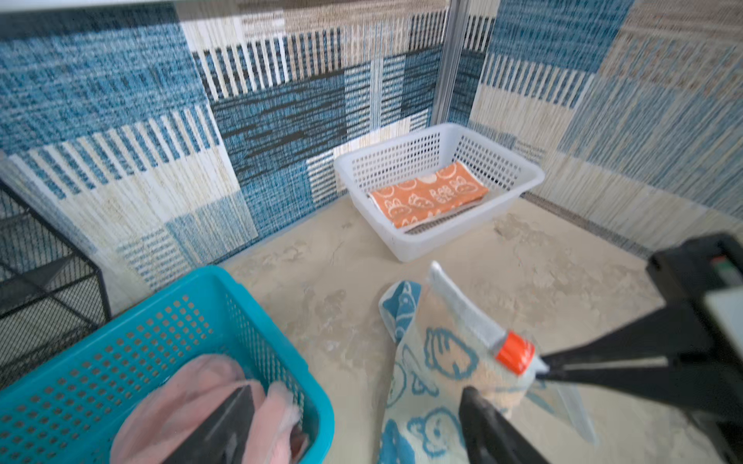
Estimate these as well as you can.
> fingertips—the pink towel near x=158, y=442 distance? Roughly is fine. Reply in plain English.
About 11 inches.
> What left/right and up/down correction puts the teal basket near x=65, y=410 dead ahead of the jaws? Roughly is fine. Reply in plain English.
You'd go 12 inches left and 8 inches down.
> Teleop check — nudging the hand 3 inches forward, would it still be short of the teal basket near x=65, y=410? Return a boolean.
true
> How far across, left or right, is the red tag near x=514, y=355 from the jaws? Roughly is fine. Reply in plain English.
Approximately 4 inches right.
> The red tag near x=514, y=355: still ahead of the fingertips after they advance 1 inch in the direction they face? Return a boolean.
true
